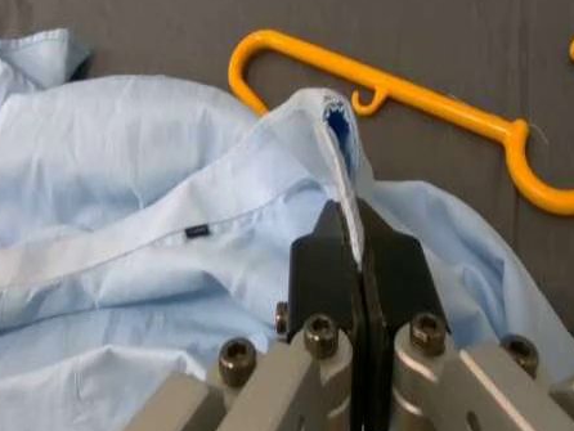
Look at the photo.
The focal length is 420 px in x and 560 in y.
### So is the surface at 445,23 further from the camera than 50 cm, would you say? Write 1 for yes and 0 for no.
0

### Please report how much more distance separates the camera from the surface at 125,36 than from the surface at 559,167.
~17.5 cm

### Report the depth value at the surface at 321,255.
~11.3 cm

### From this vantage point, how far off is the surface at 546,165?
~23.5 cm

### Please report the distance between the lens and the surface at 259,102.
~30.9 cm

### From the camera, how far is the surface at 525,409?
~6.5 cm

